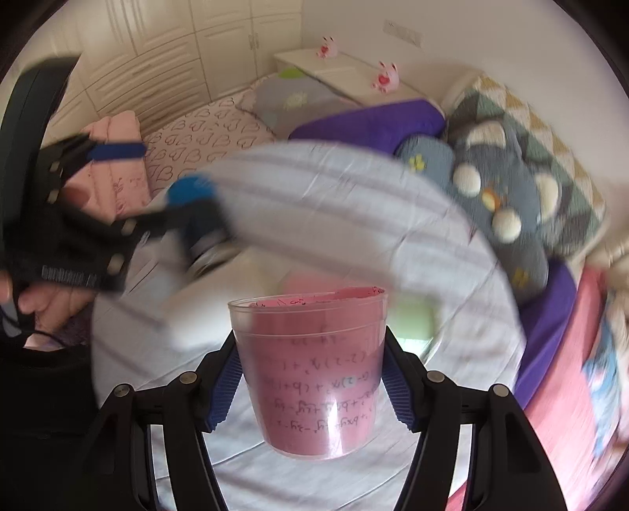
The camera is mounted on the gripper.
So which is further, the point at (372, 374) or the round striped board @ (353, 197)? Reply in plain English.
the round striped board @ (353, 197)
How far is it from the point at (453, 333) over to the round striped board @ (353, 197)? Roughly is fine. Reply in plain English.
roughly 20 centimeters
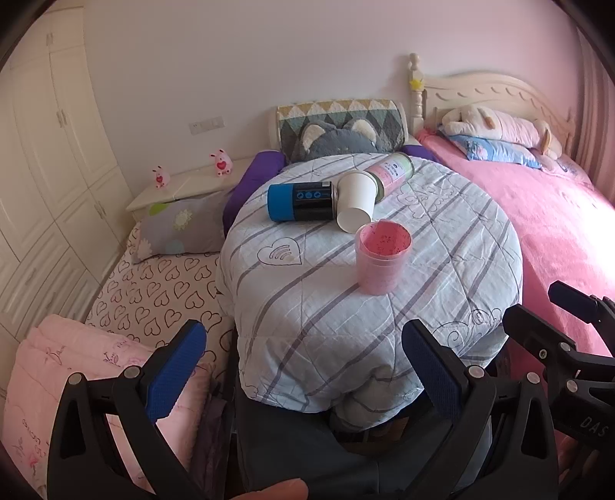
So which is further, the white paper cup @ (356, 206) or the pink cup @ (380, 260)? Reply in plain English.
the white paper cup
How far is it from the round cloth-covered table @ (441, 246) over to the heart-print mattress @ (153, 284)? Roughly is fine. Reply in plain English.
roughly 115 centimeters
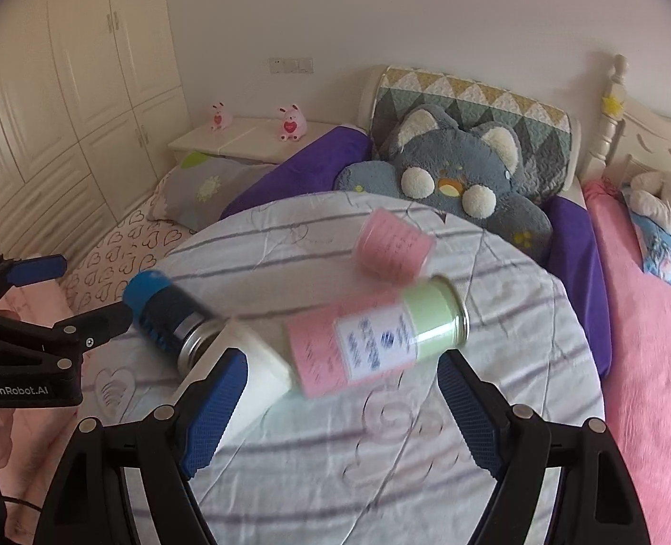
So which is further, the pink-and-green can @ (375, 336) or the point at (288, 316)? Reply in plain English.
the point at (288, 316)
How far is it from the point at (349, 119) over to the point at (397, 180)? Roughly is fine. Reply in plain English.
roughly 58 centimeters
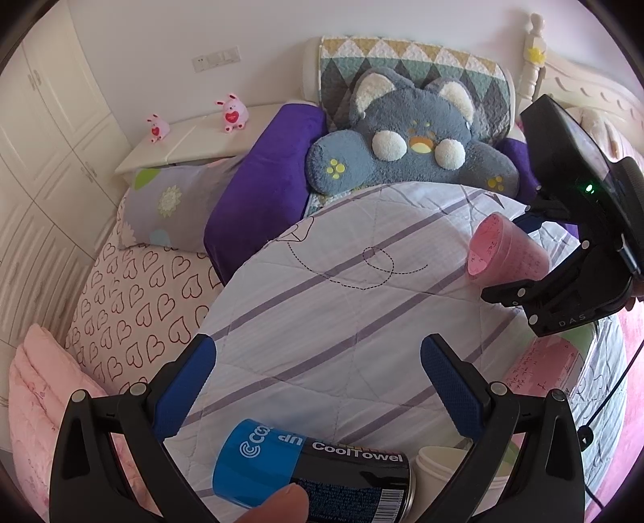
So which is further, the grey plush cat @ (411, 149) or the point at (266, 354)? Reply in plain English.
the grey plush cat @ (411, 149)
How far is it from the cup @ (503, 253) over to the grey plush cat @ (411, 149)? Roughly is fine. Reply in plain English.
roughly 56 centimeters
